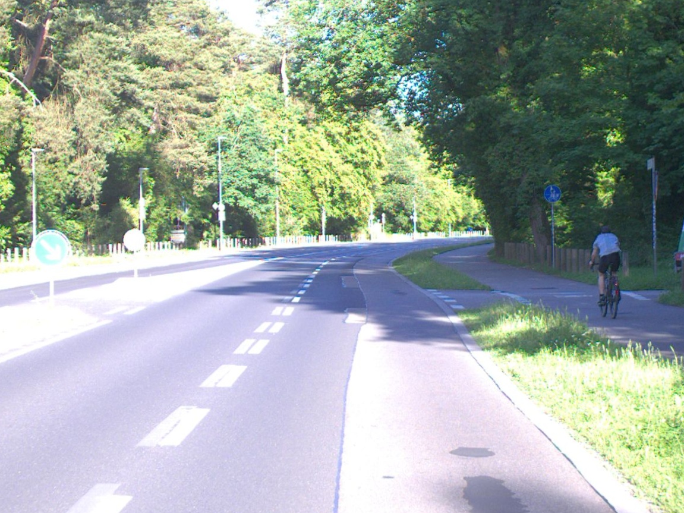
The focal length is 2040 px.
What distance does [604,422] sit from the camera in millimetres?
16336

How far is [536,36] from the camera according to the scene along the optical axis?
7451 cm

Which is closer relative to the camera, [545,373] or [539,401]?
[539,401]

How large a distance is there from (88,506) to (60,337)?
17.3 metres

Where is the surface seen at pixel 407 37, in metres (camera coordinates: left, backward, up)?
(-2.46, -75.93, 8.10)

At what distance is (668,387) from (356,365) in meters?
5.67

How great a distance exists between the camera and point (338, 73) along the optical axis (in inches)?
3060

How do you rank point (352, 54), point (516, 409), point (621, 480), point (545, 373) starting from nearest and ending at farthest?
point (621, 480) < point (516, 409) < point (545, 373) < point (352, 54)

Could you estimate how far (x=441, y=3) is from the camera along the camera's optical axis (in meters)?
72.8

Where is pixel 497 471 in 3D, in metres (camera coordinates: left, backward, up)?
(-1.02, -13.30, -1.39)

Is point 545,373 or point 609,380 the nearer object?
point 609,380

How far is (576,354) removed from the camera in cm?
2427

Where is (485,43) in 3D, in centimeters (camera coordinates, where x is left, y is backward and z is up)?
(-540, -7673, 796)

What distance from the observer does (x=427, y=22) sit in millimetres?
72378

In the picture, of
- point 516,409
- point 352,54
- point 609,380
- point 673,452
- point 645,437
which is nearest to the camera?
point 673,452

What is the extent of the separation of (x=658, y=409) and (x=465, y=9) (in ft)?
193

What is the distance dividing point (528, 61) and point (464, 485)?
62.5 m

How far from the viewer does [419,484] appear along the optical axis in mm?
12474

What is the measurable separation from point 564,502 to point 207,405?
685cm

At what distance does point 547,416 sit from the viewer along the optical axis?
17.4 meters

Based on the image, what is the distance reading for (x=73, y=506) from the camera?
11.2 meters

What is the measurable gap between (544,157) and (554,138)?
2.96ft

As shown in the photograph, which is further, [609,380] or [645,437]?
[609,380]
